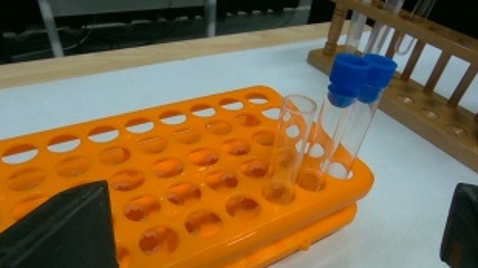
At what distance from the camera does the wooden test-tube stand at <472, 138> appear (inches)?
The camera is 12 in from the wooden test-tube stand at <472, 138>.
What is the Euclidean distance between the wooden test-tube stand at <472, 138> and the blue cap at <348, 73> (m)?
They're about 0.23 m apart.
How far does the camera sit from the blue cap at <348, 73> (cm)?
14 cm from the camera.
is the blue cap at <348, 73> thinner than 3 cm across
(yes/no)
yes
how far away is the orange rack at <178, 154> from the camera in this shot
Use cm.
Close to 20 cm.
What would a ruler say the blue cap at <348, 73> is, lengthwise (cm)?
I'd put the blue cap at <348, 73> at 2 cm.
